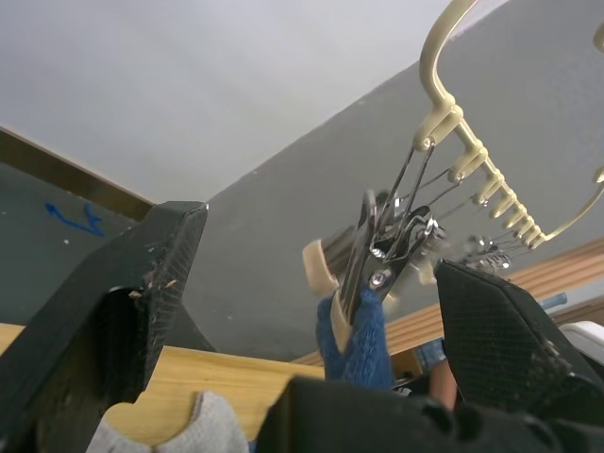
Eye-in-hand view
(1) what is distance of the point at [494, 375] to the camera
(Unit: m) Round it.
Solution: 0.08 m
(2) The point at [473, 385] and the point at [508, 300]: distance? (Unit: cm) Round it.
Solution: 2 cm
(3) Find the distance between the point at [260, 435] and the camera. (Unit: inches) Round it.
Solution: 2 in
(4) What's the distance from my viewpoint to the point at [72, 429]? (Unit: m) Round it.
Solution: 0.06 m
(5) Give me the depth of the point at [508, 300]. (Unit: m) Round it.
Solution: 0.08 m
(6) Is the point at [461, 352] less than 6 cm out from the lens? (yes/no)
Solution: No
